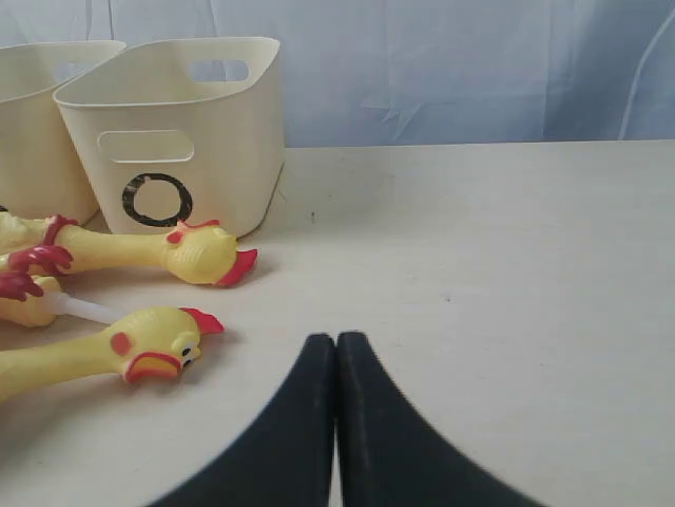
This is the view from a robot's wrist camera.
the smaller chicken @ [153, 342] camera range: 34cm
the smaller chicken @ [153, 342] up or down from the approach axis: Down
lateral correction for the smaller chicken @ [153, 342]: Left
